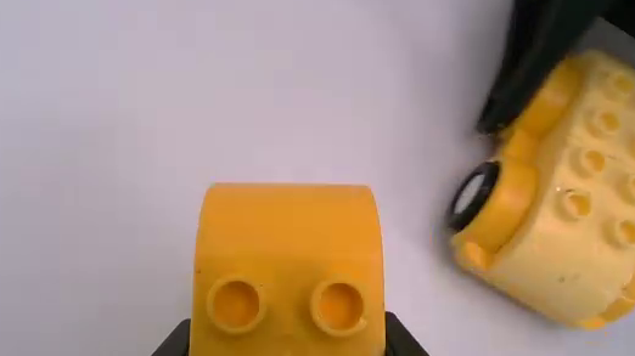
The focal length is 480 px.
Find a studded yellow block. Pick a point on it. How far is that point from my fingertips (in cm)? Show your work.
Where the fingertips would meet: at (286, 343), depth ≈ 9.5 cm
Studded yellow block: at (288, 327), depth ≈ 7.7 cm
Forward = object depth - fingertip depth = 7.7 - 9.5 = -1.8 cm
Right of the fingertips ≈ 0.0 cm
Down from the fingertips ≈ -0.9 cm
Straight-line distance = √(forward² + right² + down²) = √((-1.8)² + 0.0² + (-0.9)²) = 2.0 cm
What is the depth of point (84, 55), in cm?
18.4
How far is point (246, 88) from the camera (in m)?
0.187
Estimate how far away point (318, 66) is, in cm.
19.3
